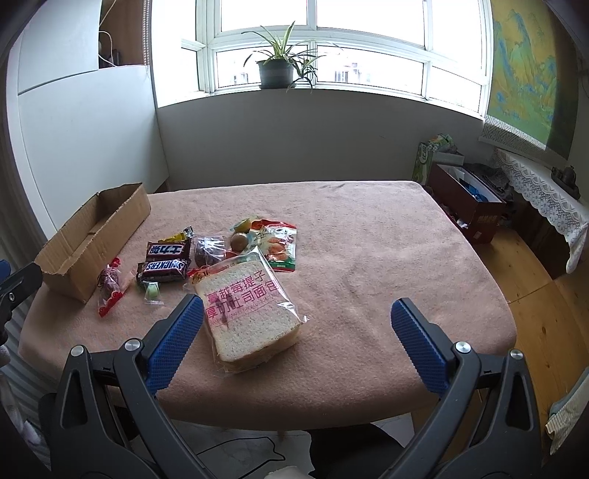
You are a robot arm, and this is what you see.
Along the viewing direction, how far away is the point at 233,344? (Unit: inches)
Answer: 6.8 in
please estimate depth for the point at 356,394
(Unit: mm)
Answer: 157 mm
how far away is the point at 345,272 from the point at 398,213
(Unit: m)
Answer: 0.183 m
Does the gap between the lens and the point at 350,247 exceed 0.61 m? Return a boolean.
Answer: False
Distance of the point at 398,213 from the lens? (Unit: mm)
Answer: 378 mm
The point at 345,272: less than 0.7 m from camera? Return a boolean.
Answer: True
